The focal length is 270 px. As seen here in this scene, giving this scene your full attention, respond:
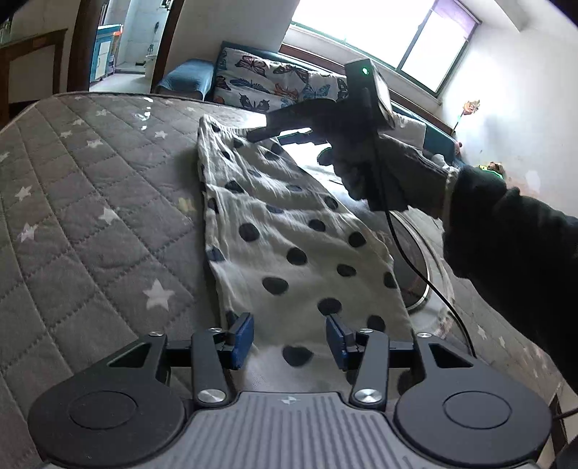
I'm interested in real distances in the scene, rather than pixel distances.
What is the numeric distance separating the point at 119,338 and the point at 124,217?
12.1cm

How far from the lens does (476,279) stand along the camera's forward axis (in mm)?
242

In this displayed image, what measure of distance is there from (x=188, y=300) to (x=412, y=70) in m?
3.376

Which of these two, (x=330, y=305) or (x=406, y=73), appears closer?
(x=330, y=305)

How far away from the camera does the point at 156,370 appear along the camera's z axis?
6.7 cm

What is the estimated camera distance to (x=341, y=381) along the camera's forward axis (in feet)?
0.575

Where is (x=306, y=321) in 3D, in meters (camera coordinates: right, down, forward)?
(0.012, 0.050, 0.200)

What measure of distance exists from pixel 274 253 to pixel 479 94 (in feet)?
10.417

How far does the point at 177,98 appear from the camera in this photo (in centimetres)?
45.1

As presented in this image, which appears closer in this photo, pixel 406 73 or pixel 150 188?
pixel 150 188

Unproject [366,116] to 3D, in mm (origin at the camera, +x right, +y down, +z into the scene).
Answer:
(84, -153, 261)

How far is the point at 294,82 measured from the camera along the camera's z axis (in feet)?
4.994

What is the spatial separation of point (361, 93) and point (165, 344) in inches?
11.60

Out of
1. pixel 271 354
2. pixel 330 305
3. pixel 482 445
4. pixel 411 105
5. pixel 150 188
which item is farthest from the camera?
pixel 411 105

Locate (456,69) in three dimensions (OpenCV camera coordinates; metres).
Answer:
(2.015, -2.254, 2.203)

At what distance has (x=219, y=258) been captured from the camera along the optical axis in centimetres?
20.6

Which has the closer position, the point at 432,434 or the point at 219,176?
the point at 432,434

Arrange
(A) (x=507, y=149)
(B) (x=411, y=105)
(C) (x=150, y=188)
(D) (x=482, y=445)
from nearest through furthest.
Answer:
(D) (x=482, y=445) < (C) (x=150, y=188) < (A) (x=507, y=149) < (B) (x=411, y=105)

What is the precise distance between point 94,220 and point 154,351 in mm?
194

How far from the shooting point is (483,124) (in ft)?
6.481

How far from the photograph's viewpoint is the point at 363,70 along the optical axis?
244 millimetres

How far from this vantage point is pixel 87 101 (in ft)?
1.139

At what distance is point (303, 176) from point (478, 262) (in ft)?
0.765
